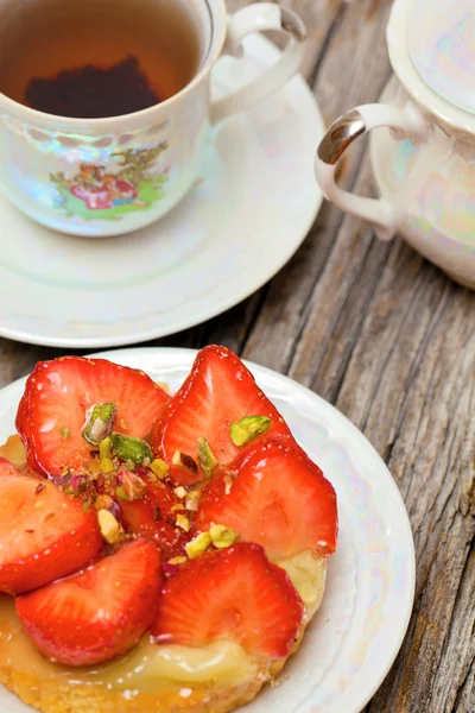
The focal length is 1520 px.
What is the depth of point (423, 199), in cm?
43.5
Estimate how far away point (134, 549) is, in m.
0.350
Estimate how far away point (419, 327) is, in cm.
47.1
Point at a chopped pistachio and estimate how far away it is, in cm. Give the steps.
Location: (99, 422)
Endpoints: (88, 442), (109, 403)
Apparent span = √((109 − 88)² + (442 − 403)²) = 44 px
True span ≈ 1.1 cm
Distance = focal length × true span ÷ apparent span = 1520 × 1.1 ÷ 44 = 38.0 cm
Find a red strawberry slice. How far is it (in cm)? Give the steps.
Location: (71, 405)
Endpoints: (18, 431), (153, 383)
Apparent span = √((153 − 18)² + (431 − 383)²) = 143 px
True span ≈ 3.6 cm
Distance = focal length × true span ÷ apparent span = 1520 × 3.6 ÷ 143 = 38.3 cm
